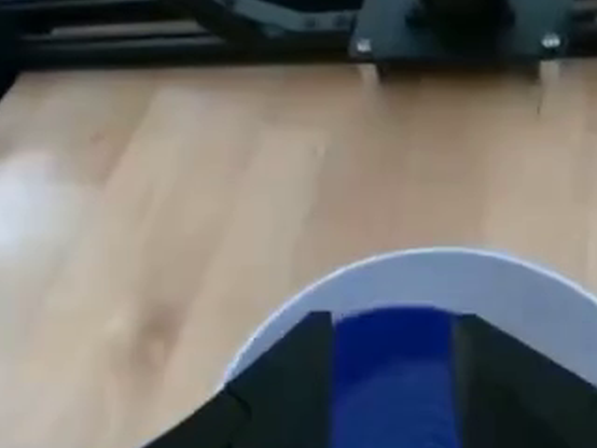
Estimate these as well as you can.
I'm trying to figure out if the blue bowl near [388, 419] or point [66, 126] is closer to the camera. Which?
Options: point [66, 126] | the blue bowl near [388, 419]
the blue bowl near [388, 419]
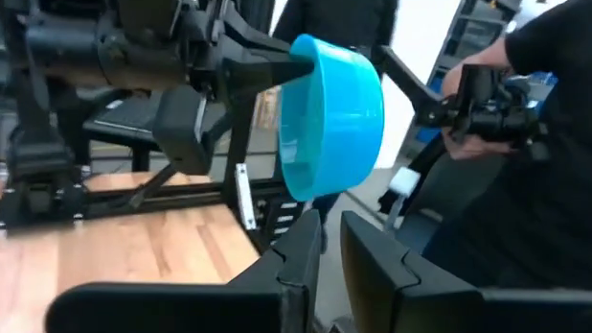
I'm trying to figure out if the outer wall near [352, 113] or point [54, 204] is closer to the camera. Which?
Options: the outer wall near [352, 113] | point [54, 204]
the outer wall near [352, 113]
